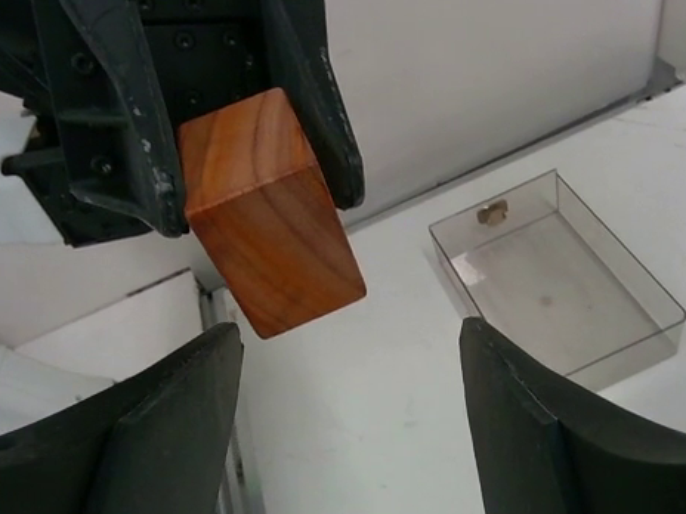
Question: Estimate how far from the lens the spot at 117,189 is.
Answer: 0.173 m.

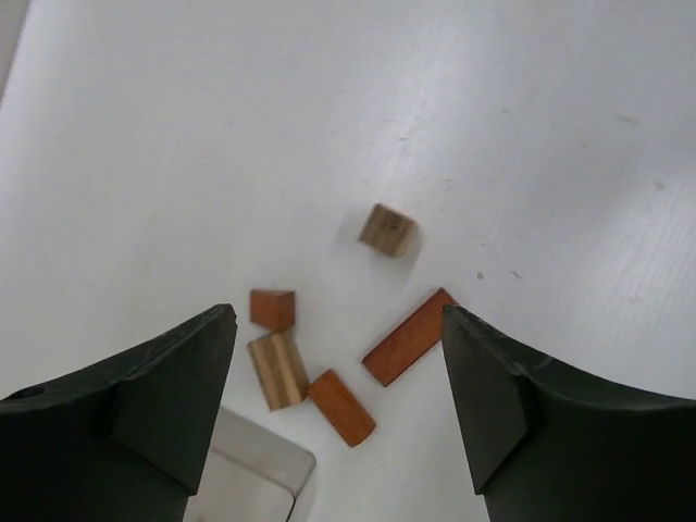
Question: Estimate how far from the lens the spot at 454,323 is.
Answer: 0.129 m.

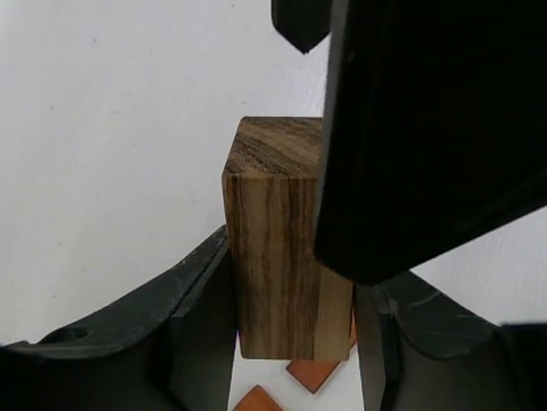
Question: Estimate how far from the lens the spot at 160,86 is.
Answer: 0.476 m.

